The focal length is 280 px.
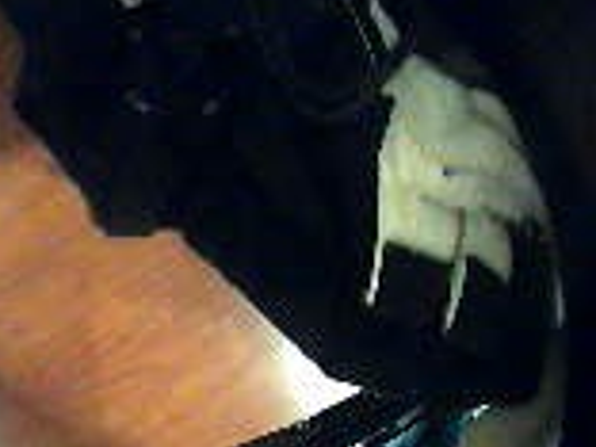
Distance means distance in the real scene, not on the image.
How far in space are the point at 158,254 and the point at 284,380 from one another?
0.447 ft

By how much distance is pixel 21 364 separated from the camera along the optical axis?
0.14 metres

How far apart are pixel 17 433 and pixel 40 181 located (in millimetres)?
249

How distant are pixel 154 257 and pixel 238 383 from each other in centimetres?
11.6

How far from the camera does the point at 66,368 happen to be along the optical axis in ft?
0.50

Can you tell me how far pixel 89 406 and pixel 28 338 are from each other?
8.3cm

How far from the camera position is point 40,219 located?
0.15m

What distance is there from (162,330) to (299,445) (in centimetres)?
28.1

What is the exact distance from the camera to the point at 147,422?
181 mm

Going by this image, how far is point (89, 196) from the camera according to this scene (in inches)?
6.34

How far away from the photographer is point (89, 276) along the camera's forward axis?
6.42 inches

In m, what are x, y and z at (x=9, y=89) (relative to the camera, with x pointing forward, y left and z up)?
(0.144, 0.165, 0.121)

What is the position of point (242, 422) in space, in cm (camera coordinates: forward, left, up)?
(21.3, 2.6, -15.4)

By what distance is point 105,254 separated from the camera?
168mm

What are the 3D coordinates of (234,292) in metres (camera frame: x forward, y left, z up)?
(0.203, 0.040, -0.045)

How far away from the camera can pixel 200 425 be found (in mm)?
200

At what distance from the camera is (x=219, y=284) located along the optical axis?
0.20m
